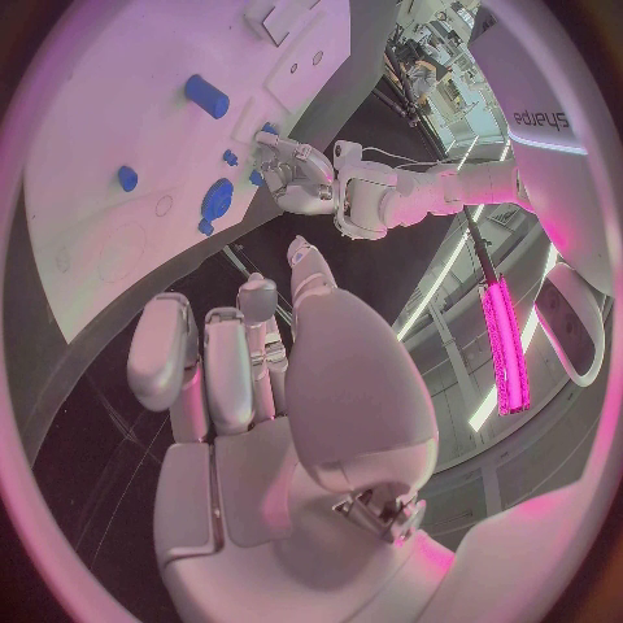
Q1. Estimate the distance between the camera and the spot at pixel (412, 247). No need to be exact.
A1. Looks like 1.20m.

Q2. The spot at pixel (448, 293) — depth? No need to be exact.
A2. Somewhere near 2.83m.

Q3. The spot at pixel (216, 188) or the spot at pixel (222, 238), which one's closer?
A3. It looks like the spot at pixel (216, 188) is nearer.

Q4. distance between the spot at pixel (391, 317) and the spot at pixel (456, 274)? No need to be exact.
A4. roughly 2.87m

